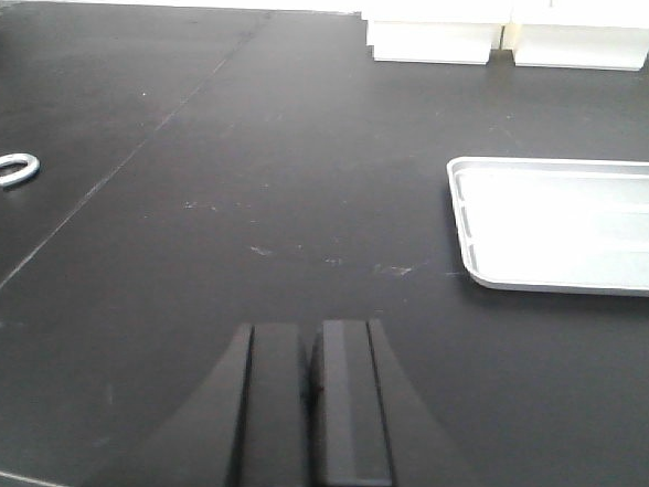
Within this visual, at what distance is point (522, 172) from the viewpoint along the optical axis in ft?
1.385

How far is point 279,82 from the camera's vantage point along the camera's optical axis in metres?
0.603

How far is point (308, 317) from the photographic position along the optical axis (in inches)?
12.01

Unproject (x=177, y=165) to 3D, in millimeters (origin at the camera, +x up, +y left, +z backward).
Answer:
(65, 122, -447)

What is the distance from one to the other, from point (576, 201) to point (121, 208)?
325mm

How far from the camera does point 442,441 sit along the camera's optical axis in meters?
0.079

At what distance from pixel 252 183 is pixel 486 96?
0.281 metres

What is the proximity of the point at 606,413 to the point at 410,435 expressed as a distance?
0.218 metres

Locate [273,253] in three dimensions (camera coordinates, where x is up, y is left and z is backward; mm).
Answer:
(-7, 33, -351)

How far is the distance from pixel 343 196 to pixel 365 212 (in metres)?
0.027

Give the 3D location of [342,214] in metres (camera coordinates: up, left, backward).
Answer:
(0.020, -0.013, -0.386)

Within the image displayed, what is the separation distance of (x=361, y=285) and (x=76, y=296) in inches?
6.60

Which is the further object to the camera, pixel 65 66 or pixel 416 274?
pixel 65 66

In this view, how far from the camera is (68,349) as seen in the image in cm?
28.6

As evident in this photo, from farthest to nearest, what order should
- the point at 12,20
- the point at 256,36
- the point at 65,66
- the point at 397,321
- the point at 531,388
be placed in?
the point at 12,20 → the point at 256,36 → the point at 65,66 → the point at 397,321 → the point at 531,388

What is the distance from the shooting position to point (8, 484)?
0.231 meters

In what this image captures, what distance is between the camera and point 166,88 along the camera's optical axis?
0.587m

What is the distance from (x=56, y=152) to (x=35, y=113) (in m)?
0.102

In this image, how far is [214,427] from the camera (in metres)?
0.079

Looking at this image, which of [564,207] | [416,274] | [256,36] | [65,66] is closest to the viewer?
[416,274]

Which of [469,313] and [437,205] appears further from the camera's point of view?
[437,205]

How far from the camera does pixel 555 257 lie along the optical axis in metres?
0.340
